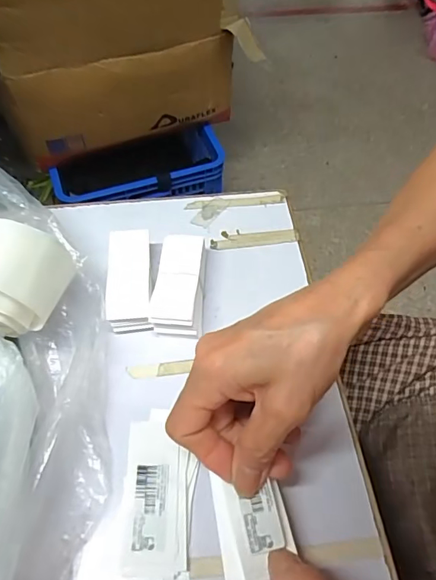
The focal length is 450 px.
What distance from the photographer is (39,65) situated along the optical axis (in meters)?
0.834

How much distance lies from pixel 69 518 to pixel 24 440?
0.191ft

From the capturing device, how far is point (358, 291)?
24.7cm

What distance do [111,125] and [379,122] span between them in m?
1.067

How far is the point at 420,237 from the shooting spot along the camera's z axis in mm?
270

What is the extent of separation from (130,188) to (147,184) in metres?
0.040

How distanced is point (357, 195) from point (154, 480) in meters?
1.258

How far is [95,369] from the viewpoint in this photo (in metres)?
0.318

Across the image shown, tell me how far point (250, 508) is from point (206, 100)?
0.973 metres

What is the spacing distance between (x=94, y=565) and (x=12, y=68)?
861 mm

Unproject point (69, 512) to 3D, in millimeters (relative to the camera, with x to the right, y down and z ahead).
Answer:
(-86, 127, 276)

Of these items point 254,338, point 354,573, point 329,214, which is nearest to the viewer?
point 254,338

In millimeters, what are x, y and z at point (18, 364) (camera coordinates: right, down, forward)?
(-118, 43, 274)

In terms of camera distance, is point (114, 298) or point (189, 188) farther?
point (189, 188)

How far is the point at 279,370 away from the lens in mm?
232

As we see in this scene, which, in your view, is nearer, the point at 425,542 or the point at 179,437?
the point at 179,437

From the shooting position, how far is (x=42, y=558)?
0.843 ft

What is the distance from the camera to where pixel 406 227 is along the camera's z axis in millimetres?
275

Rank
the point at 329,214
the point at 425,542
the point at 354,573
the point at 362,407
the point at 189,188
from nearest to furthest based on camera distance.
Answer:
the point at 354,573
the point at 425,542
the point at 362,407
the point at 189,188
the point at 329,214

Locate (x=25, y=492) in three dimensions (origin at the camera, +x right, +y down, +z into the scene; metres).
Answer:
(-0.097, 0.101, 0.240)

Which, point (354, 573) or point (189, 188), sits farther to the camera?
point (189, 188)

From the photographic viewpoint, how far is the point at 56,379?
0.980ft

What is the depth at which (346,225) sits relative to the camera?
4.465 ft
